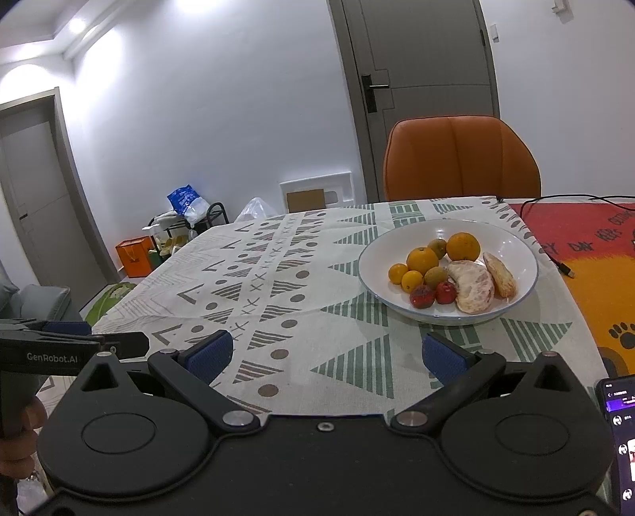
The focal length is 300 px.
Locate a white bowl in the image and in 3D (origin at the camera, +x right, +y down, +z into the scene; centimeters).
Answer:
(511, 241), at (23.0, -2.5, 31.5)

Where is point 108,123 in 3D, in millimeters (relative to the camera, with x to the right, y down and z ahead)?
(-1872, -1189, 1818)

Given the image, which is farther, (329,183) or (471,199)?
(329,183)

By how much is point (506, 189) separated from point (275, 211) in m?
1.457

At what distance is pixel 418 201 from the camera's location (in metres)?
0.581

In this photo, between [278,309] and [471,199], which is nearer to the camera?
[278,309]

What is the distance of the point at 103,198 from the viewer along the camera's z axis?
2202 millimetres

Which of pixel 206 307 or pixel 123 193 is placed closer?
pixel 206 307

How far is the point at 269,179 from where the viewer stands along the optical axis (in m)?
1.879

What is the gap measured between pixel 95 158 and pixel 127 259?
103.3cm

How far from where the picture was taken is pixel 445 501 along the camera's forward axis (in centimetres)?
3.3

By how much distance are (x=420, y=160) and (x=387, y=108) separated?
98.9cm

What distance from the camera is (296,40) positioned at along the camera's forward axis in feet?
4.611

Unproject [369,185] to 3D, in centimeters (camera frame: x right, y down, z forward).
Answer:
(26.6, -47.6, 178.1)

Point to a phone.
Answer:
(619, 433)

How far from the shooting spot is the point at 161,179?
6.592ft

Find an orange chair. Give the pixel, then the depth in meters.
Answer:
(460, 158), 0.774 meters

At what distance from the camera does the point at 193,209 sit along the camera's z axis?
73.83 inches

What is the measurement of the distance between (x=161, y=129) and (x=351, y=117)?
4.591 feet

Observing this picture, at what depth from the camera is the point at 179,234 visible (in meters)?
2.076

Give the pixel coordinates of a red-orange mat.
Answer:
[595, 254]
